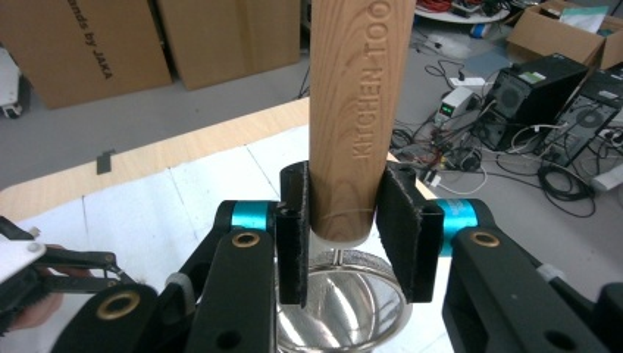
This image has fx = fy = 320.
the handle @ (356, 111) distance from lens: 0.08 metres
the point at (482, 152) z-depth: 1.59 metres
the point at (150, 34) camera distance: 1.62 metres
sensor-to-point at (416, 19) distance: 2.79 metres
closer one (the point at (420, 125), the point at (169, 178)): the point at (169, 178)
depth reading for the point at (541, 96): 1.39 metres
